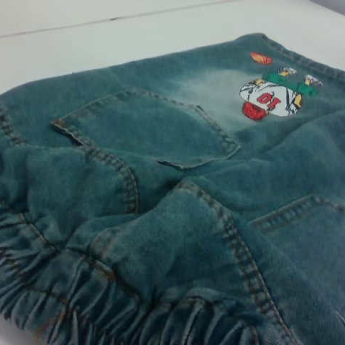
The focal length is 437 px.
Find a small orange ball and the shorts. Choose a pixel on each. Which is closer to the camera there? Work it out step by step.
Small orange ball: pixel (261, 58), depth ≈ 53.5 cm
Shorts: pixel (175, 195), depth ≈ 27.9 cm
Compare the depths: 27.9 < 53.5
Closer to the camera: shorts
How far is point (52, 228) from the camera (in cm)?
26.5
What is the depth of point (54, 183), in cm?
28.4
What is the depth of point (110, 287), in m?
0.231
